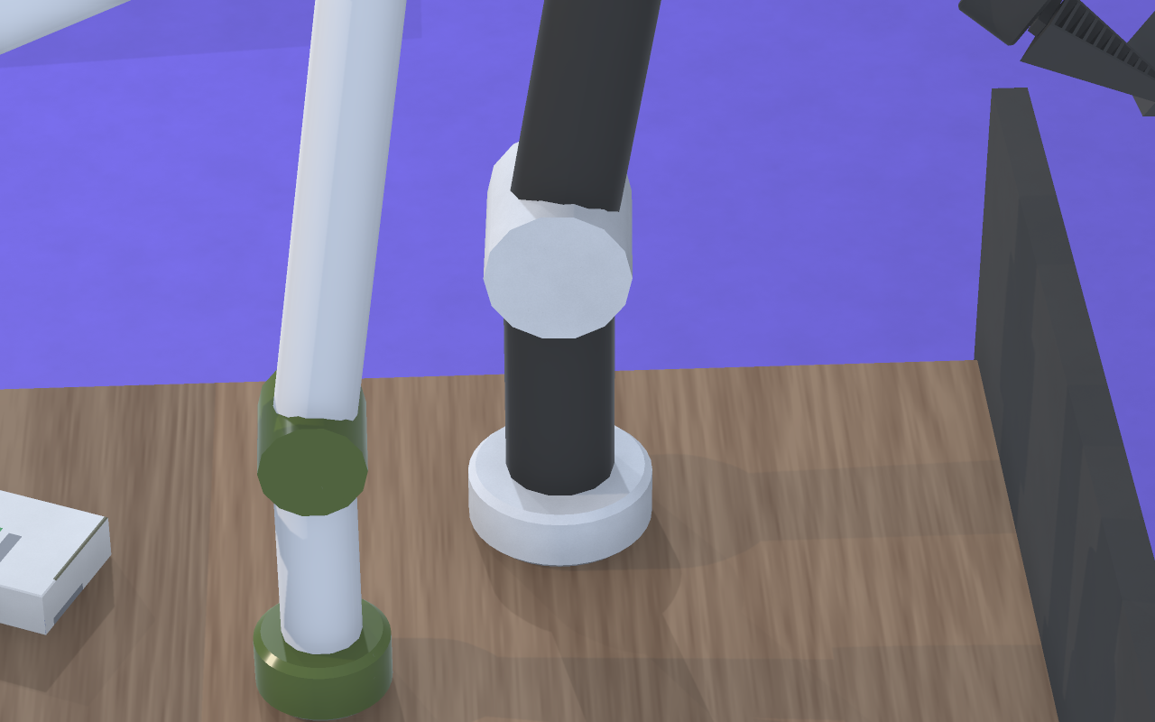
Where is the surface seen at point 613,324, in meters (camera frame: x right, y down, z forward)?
(0.019, -0.019, 2.134)

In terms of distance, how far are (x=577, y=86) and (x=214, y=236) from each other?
1.762 meters

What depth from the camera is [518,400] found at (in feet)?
7.034

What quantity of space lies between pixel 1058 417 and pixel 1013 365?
6.02 inches

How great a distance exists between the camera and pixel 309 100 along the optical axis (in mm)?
1883

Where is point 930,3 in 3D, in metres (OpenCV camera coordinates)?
(0.359, -0.364, 4.100)

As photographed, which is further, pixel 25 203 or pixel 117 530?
pixel 25 203

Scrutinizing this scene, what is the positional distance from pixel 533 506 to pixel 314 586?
0.171m

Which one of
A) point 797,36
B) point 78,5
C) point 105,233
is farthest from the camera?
point 797,36

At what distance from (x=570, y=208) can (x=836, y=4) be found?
207.9cm

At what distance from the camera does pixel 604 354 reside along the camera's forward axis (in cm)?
213.0

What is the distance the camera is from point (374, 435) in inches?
89.46

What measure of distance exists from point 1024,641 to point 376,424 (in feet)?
1.311

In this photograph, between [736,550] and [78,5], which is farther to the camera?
[736,550]

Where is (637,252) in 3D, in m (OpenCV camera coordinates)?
(0.055, -0.100, 3.726)

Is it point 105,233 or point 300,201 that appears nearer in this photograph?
point 300,201

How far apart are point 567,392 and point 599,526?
0.264 ft

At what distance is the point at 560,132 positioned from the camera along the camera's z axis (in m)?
2.039

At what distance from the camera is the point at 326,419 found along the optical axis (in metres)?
1.974

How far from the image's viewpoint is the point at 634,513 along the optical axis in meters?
2.174

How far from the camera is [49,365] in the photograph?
11.746 feet

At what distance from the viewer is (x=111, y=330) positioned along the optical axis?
3.624m

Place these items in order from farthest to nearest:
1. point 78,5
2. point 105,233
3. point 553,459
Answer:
point 105,233
point 553,459
point 78,5
